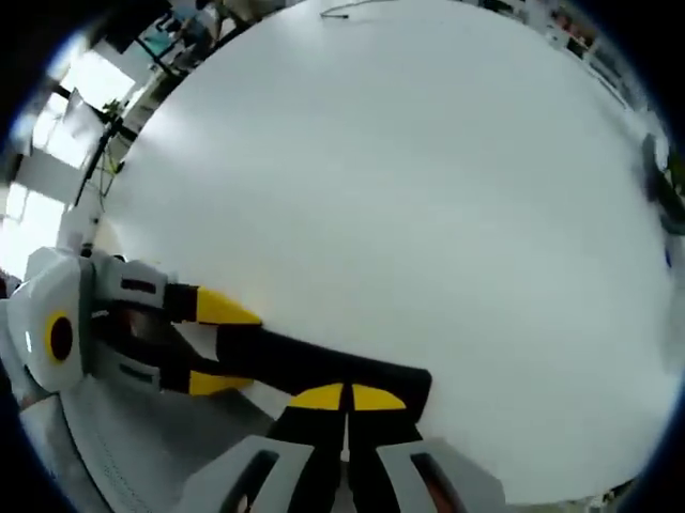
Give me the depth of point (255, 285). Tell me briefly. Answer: Along the camera's viewing axis, point (255, 285) is 6.3 inches out.
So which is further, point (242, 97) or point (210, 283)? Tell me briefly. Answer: For point (242, 97) versus point (210, 283), the deeper object is point (242, 97).
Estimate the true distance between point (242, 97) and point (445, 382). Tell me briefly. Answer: The segment joining point (242, 97) and point (445, 382) has a length of 15.3 inches.
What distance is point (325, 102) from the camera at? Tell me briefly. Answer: From the lens, point (325, 102) is about 7.1 inches away.
